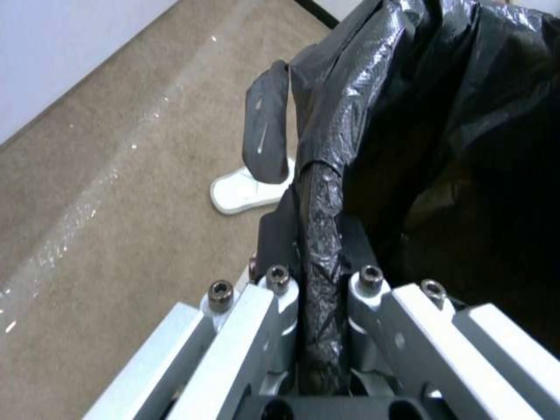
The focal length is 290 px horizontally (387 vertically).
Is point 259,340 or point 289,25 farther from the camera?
point 289,25

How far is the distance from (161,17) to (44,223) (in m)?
0.665

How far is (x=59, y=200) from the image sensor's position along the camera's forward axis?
544 millimetres

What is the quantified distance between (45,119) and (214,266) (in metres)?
0.439

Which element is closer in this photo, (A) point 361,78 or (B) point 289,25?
(A) point 361,78

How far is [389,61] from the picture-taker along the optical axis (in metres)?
0.115

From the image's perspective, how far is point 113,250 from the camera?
0.544 m

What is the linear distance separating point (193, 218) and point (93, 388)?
0.302 metres

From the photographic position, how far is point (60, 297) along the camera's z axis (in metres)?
0.473

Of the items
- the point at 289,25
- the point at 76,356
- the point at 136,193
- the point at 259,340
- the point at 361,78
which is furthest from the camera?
the point at 289,25

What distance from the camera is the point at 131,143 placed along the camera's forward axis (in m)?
0.673

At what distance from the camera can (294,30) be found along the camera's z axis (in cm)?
133.1

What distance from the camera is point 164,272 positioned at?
1.858 ft

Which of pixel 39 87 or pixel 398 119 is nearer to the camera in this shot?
pixel 398 119

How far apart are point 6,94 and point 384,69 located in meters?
0.662

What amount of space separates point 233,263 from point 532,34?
0.571 meters

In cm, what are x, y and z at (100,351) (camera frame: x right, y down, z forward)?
(-29.9, 17.7, 46.3)

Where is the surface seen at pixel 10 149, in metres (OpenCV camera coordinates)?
(-0.531, -0.088, 0.549)

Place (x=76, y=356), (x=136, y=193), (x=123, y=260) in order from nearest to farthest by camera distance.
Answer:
(x=76, y=356), (x=123, y=260), (x=136, y=193)

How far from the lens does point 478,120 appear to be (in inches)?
6.52

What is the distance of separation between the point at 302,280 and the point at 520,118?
0.508 ft

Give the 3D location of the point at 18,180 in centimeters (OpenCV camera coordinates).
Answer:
(-49.9, -4.0, 53.0)

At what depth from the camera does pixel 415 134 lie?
17.0 cm
